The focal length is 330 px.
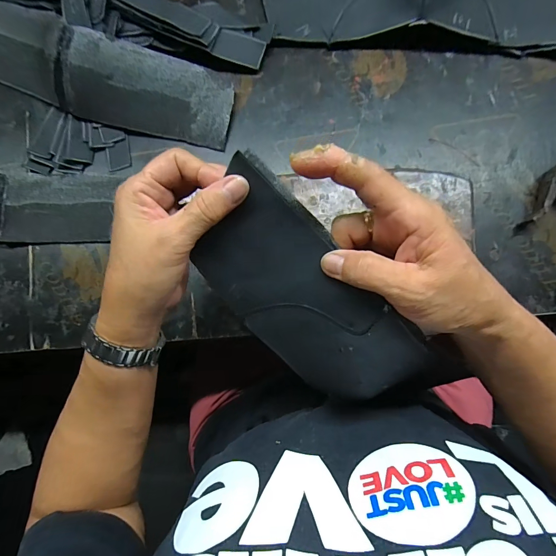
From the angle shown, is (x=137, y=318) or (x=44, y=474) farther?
(x=44, y=474)

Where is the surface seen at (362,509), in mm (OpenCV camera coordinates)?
(51, 141, 184)

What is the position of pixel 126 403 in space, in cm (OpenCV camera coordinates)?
(-12.0, 10.1, 24.6)

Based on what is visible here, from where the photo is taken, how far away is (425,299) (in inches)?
7.62

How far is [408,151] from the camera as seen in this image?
381mm

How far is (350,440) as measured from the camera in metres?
0.232

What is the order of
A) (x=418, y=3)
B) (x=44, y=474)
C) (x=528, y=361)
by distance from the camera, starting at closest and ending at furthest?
(x=528, y=361)
(x=44, y=474)
(x=418, y=3)

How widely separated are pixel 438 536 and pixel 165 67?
0.452 meters

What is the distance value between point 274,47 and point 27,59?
262 mm

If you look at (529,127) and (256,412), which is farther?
(529,127)

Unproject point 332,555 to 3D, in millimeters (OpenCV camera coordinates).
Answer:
(29, 149, 159)

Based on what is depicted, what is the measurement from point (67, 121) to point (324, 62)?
284 millimetres

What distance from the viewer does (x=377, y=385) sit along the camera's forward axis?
22.3cm

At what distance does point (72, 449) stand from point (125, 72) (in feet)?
1.184

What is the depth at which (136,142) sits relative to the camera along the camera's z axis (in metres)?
0.383

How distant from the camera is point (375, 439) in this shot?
0.229 m

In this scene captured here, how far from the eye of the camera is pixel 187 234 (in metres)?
0.213

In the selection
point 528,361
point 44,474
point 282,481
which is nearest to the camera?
point 282,481

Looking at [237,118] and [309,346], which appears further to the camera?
[237,118]

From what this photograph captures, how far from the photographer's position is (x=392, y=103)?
0.392 metres

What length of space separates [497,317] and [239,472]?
0.629ft

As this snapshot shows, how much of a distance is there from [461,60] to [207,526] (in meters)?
0.496

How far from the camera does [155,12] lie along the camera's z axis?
36.6cm
